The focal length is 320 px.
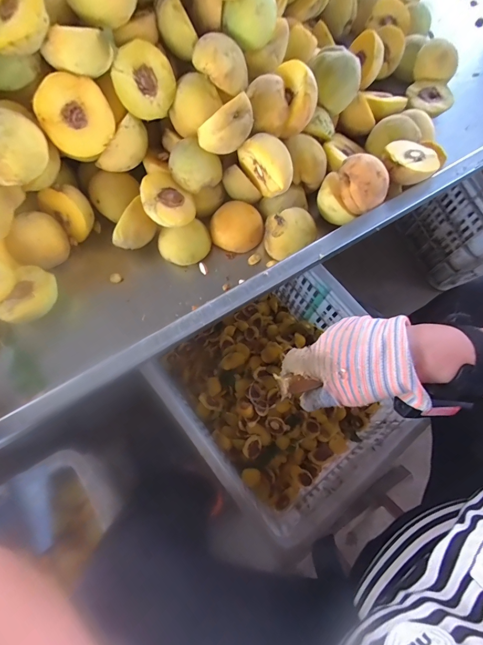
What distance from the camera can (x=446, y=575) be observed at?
23.3 cm

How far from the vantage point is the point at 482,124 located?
1.599ft

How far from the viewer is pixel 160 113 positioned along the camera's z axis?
380mm

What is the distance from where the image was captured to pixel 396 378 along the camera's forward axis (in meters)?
0.275

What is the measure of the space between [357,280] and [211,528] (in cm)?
75.7

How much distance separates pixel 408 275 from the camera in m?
0.884

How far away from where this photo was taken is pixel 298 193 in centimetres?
42.1

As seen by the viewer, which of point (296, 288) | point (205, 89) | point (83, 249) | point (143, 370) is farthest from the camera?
point (296, 288)

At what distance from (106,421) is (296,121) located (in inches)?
23.23

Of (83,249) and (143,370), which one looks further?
(143,370)

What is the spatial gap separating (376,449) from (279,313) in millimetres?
357

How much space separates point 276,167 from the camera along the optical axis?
36.9 cm

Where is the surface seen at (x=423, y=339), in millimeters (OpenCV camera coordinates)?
(163, 16, 284)

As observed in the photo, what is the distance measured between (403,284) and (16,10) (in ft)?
2.940

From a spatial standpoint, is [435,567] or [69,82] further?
[69,82]

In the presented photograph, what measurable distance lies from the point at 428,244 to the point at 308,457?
0.610m

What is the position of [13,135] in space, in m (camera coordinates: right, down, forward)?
(-0.211, -0.172, 0.309)

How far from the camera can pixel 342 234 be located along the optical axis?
38.5 cm

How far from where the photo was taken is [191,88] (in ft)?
1.215

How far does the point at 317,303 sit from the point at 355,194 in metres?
0.294

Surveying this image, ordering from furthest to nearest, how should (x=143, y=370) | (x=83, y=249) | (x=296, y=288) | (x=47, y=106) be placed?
1. (x=296, y=288)
2. (x=143, y=370)
3. (x=83, y=249)
4. (x=47, y=106)

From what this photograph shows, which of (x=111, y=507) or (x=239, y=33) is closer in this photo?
(x=239, y=33)

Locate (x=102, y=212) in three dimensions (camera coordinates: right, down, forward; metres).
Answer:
(-0.178, -0.139, 0.421)
